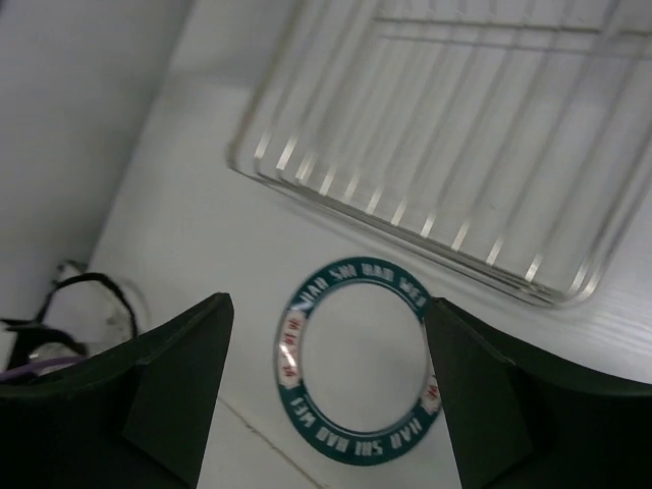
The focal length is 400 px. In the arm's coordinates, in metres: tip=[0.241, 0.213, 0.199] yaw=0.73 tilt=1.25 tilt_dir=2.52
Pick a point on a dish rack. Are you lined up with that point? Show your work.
Dish rack: pixel (476, 131)
Going straight down, the gripper lands at: (477, 345)
Offset right in the picture ≈ 0.024 m
Offset up in the picture ≈ 0.183 m
Picture right, in the arm's axes = (cos(yaw), sin(yaw)) = (cos(0.73), sin(0.73)) = (0.745, 0.667)
Picture up, in the arm's axes = (-sin(yaw), cos(yaw)) = (-0.667, 0.745)
Move = offset right · picture right + offset up · picture up = 0.024 · (0.745, 0.667) + 0.183 · (-0.667, 0.745) = (-0.104, 0.152) m
New position = tip + move = (0.241, 0.213) + (-0.104, 0.152) = (0.137, 0.365) m
Distance to move = √((-0.104)² + 0.152²) = 0.184 m
Lined up (within 0.02 m)? 0.184 ≥ 0.02, so no
